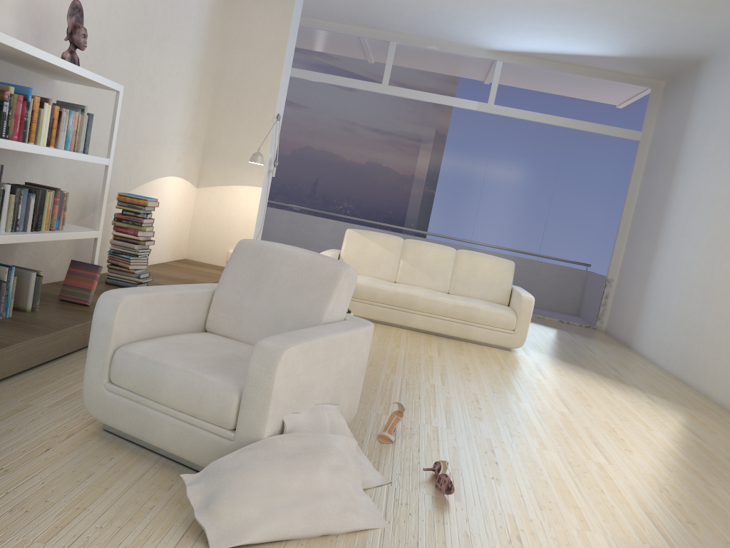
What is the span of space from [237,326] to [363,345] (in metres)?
0.60

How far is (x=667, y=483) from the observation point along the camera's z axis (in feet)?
10.9

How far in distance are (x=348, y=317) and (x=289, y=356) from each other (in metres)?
0.75

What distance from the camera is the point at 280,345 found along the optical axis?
7.50ft

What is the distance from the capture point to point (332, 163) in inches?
573

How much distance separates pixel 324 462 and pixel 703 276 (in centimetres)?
551

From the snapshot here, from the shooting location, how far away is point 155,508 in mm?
2108

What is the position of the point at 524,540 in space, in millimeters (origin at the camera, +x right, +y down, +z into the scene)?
(602, 1006, 2390)

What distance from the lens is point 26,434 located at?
245cm

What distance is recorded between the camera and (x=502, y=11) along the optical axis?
23.7 ft

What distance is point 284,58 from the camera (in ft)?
21.8

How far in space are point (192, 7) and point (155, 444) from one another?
15.3 feet

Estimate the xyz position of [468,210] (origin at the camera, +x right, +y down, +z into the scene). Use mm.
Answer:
(1508, -917, 9191)

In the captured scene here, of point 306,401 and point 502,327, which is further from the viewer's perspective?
point 502,327

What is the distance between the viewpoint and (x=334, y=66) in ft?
47.8

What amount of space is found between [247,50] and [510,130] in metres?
4.08

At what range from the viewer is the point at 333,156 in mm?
14539

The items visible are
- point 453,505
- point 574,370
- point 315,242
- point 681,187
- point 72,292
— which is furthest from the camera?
point 315,242

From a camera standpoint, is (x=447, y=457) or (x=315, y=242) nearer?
(x=447, y=457)

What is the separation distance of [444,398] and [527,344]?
2.92 meters

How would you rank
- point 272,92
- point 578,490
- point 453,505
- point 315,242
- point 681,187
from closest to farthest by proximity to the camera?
1. point 453,505
2. point 578,490
3. point 272,92
4. point 681,187
5. point 315,242

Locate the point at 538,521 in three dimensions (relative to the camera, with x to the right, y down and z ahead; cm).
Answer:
(71, 101, 258)

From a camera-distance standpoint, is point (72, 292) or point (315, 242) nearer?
point (72, 292)
